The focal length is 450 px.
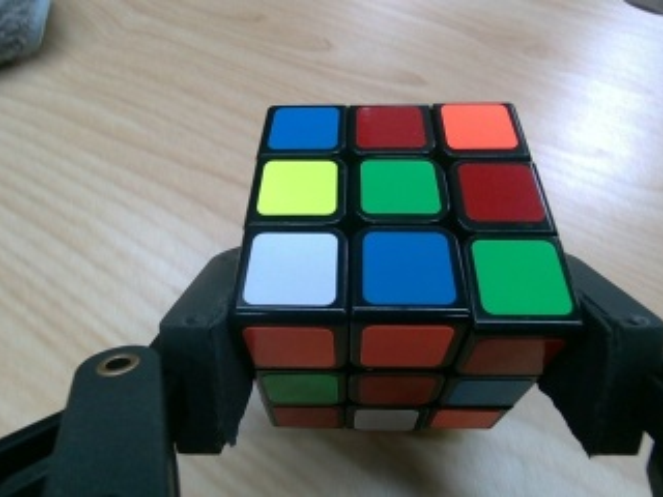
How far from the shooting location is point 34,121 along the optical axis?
0.613ft

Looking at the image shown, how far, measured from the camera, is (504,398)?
8.6 cm

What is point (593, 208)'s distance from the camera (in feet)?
0.551

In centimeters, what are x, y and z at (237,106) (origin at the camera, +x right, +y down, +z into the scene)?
(-4.0, -6.1, 19.5)

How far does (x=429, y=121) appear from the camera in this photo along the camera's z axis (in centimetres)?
9.2

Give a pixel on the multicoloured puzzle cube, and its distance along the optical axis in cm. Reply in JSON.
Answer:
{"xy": [402, 208], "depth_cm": 8.0}

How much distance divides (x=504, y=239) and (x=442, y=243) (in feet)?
0.035

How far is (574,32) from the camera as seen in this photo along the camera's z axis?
23.8cm

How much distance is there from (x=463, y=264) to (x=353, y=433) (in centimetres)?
7.0

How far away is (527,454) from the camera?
0.390ft

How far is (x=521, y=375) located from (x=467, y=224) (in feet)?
0.095

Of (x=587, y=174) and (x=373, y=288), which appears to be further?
(x=587, y=174)

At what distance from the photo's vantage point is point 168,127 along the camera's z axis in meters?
0.186

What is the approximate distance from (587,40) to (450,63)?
0.272 ft

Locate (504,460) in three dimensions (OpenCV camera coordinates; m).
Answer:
(0.046, 0.057, 0.118)

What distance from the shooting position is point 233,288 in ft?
0.260

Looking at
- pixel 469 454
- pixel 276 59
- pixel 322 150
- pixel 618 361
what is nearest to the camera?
pixel 618 361

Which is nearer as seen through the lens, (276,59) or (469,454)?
(469,454)
